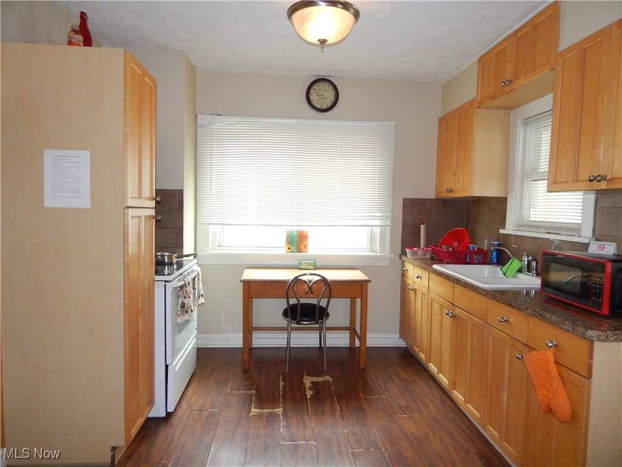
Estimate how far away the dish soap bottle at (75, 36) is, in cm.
213.5
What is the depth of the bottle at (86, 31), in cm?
226.9
